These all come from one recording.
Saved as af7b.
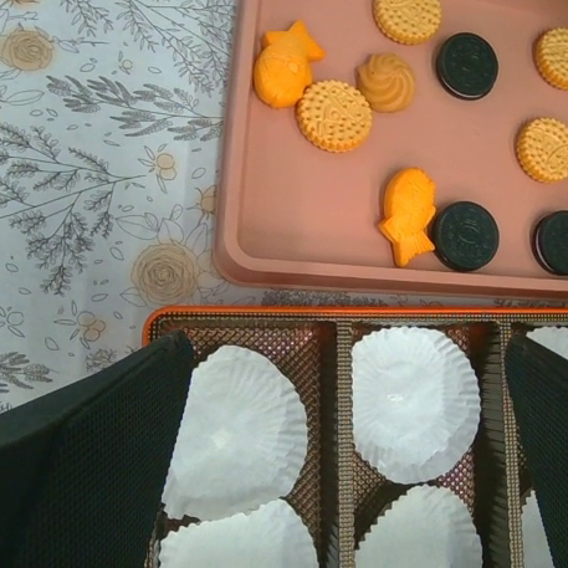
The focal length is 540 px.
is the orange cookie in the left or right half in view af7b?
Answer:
right
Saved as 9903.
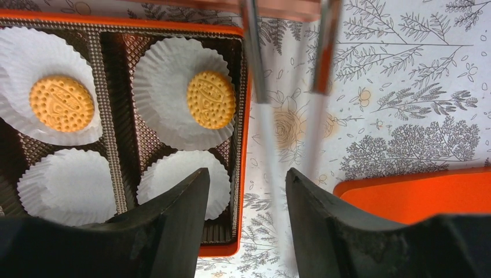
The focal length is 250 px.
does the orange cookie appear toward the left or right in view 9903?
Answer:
left
